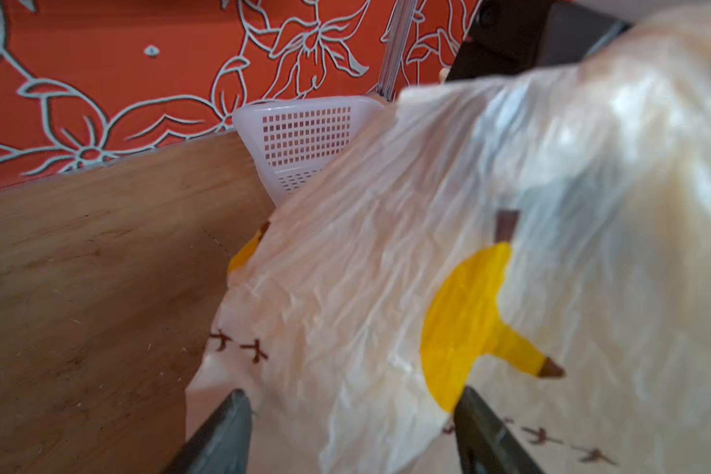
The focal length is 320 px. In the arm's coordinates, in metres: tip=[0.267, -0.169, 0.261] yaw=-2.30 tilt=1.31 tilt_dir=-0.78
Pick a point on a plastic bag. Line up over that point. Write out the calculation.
Plastic bag: at (641, 153)
Going straight down, the gripper lands: below the image
Error right in the image ≈ 0.038 m
Error up in the image ≈ 0.014 m
Image right, in the arm's axes = (cos(yaw), sin(yaw)) = (cos(-2.30), sin(-2.30)) = (-0.666, -0.746)
Image up, in the arm's axes = (-sin(yaw), cos(yaw)) = (0.746, -0.666)
Move = error right × image right + error up × image up = 0.038 × (-0.666, -0.746) + 0.014 × (0.746, -0.666) = (-0.015, -0.038) m
Target = tip + move = (0.267, -0.169) + (-0.015, -0.038) = (0.252, -0.207) m
Length of the move = √((-0.015)² + (-0.038)²) = 0.041 m
Lined up before moving (within 0.02 m)? 0.041 ≥ 0.02, so no
